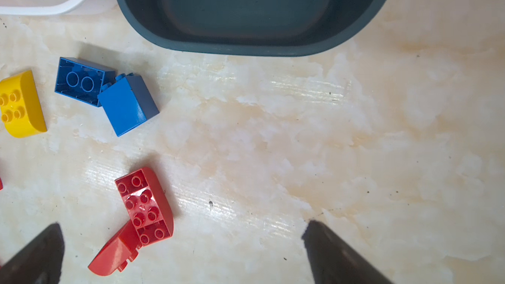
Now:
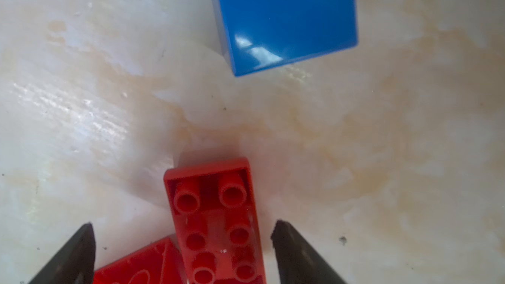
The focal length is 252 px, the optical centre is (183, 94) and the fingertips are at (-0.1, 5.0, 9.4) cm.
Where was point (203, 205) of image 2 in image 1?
[128, 188]
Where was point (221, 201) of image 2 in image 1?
[133, 185]
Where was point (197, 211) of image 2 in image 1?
[128, 192]
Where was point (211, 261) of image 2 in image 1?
[140, 215]
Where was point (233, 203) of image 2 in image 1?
[137, 185]
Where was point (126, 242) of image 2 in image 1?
[117, 223]
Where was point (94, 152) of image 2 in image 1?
[95, 179]
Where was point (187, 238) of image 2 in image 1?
[128, 206]
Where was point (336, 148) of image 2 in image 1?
[189, 156]
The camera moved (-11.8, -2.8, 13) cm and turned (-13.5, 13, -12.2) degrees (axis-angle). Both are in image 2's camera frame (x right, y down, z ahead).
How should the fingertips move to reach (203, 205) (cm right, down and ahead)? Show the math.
Match in image 1: (128, 188)
Lens distortion: small
Without the rotation = (128, 188) rotated by (13.5, -13, 12.2) degrees = (55, 110)
Disparity in x = 55 - 203 = -148 px
Pixels from centre = 55 - 183 = -128 px
Depth = (focal length * move right - pixels from centre * move ahead) / disparity = (252 * (-11.8) - (-128) * 13) / (-148) = (-2973.6 - (-1664)) / (-148) = -1309.6 / (-148) = 8.8 cm
Right of the camera: about 0.7 cm
Down from the camera: about 3.7 cm
From the fingertips = (right, down, depth) - fingertips = (0.7, 3.7, 8.8) - (-0.1, 5.0, 9.4) = (0.8, -1.3, -0.6) cm
Between the fingers? maybe
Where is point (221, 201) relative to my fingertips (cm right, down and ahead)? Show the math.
Match in image 1: (133, 185)
Lens distortion: small
Without the rotation = (133, 185) rotated by (13.5, -13, 12.2) degrees = (61, 108)
Disparity in x = 61 - 221 = -160 px
Pixels from centre = 61 - 183 = -122 px
Depth = (focal length * move right - pixels from centre * move ahead) / disparity = (252 * (-11.8) - (-122) * 13) / (-160) = (-2973.6 - (-1586)) / (-160) = -1387.6 / (-160) = 8.7 cm
Right of the camera: about 1.3 cm
Down from the camera: about 3.5 cm
From the fingertips = (right, down, depth) - fingertips = (1.3, 3.5, 8.7) - (-0.1, 5.0, 9.4) = (1.4, -1.5, -0.7) cm
Between the fingers? maybe
